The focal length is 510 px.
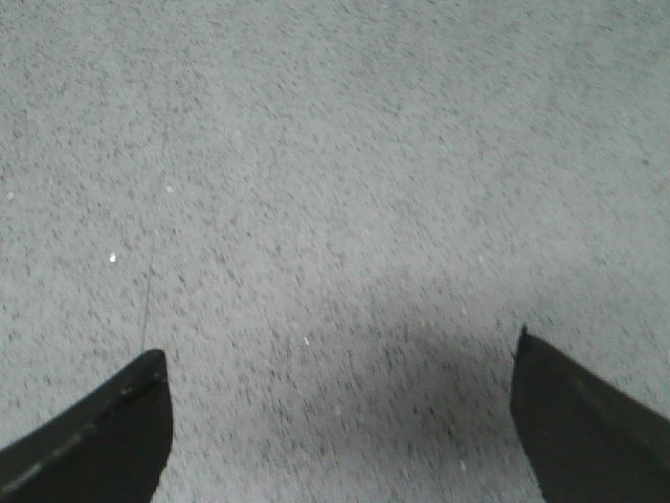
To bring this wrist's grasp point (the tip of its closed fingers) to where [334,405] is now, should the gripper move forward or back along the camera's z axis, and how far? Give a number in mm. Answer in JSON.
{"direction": "forward", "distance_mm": 174}

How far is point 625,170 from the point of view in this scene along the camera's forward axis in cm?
36.2

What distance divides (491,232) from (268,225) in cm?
14.6

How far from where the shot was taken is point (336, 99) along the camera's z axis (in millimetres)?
380

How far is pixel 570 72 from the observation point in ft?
1.300

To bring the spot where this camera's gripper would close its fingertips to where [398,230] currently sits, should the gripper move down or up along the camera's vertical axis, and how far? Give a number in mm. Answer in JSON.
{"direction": "up", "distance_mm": 38}

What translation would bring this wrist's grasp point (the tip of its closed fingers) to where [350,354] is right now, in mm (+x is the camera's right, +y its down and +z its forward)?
(8, 36, 186)

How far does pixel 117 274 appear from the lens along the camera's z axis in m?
0.319

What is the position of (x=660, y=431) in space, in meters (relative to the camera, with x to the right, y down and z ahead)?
(0.048, 0.028, 0.075)

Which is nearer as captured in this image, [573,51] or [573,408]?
[573,408]

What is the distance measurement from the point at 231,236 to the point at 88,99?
0.503 feet

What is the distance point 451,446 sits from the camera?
0.283 meters

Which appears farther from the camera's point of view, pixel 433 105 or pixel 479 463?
pixel 433 105

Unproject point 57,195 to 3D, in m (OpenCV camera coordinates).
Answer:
(-0.180, -0.029, 0.340)

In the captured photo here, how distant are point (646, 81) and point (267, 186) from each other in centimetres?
29.9

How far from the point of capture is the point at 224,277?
0.320 meters

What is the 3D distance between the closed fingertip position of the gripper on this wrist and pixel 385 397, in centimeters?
18.8

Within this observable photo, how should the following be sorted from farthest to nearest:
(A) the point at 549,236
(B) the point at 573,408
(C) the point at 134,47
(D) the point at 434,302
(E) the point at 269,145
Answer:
(C) the point at 134,47 > (E) the point at 269,145 > (A) the point at 549,236 > (D) the point at 434,302 > (B) the point at 573,408

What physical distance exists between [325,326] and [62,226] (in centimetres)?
17.9

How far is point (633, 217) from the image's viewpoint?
0.346 metres

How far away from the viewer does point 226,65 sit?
38.9 cm

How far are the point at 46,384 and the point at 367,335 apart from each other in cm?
18.3

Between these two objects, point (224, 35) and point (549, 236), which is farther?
point (224, 35)

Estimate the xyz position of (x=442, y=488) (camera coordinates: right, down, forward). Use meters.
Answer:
(0.058, 0.132, 0.274)

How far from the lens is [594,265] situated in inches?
13.03

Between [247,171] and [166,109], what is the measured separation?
0.258ft

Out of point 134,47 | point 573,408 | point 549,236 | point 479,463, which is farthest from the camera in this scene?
point 134,47
